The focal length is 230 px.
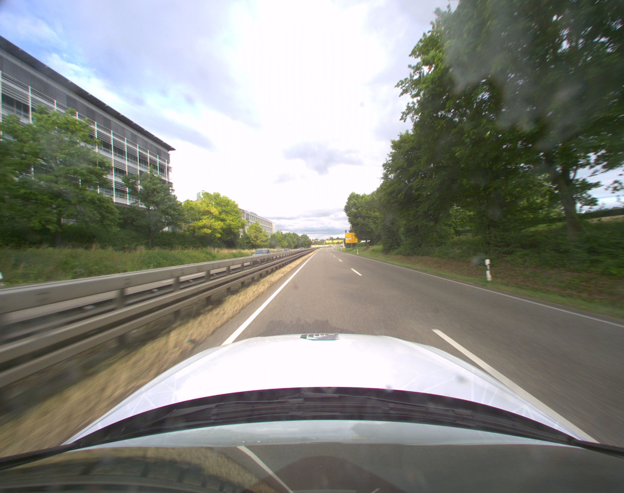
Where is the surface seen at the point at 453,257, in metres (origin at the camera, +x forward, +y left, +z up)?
(18.48, -10.85, -1.00)

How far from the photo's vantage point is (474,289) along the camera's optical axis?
317 inches

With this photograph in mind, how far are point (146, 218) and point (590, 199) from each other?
38.1 metres

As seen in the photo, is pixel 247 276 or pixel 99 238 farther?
pixel 99 238

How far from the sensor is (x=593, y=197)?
1023cm

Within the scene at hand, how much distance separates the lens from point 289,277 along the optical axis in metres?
11.7

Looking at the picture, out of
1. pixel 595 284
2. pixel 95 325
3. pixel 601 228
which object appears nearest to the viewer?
pixel 95 325

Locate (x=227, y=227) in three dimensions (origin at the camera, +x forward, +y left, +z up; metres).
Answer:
(48.25, 18.40, 3.58)

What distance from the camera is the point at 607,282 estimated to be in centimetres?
810

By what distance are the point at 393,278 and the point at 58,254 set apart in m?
21.2

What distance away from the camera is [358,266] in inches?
694

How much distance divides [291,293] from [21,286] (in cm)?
579

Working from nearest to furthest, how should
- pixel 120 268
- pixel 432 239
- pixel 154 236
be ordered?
pixel 120 268
pixel 432 239
pixel 154 236

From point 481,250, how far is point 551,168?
7.15 m

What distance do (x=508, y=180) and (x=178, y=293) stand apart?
16.9 metres

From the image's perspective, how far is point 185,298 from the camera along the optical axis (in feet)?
14.8

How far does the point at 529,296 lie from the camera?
269 inches

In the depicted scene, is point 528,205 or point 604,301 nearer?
point 604,301

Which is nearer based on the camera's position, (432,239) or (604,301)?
(604,301)

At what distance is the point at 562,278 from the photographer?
375 inches

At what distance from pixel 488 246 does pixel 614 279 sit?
7.23 metres

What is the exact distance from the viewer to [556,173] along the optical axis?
10.1 meters

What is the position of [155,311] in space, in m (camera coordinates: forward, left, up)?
(3.66, 2.52, -1.03)
